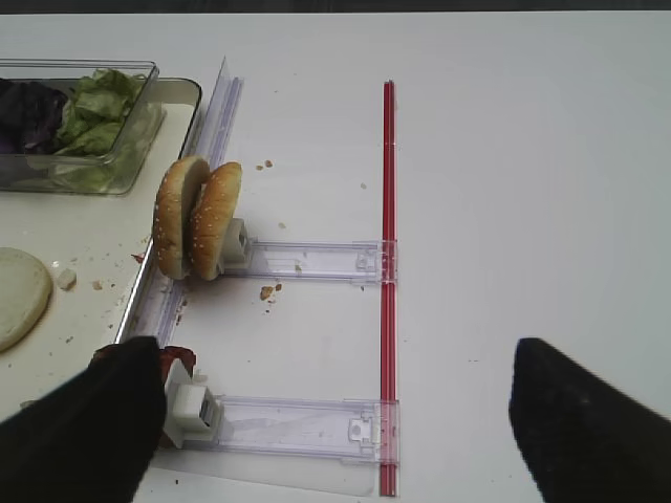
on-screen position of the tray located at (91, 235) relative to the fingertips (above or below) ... above
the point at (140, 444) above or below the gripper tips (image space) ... below
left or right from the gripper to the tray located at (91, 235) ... left
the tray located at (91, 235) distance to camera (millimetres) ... 432
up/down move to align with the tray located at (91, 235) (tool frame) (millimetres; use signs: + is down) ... 85
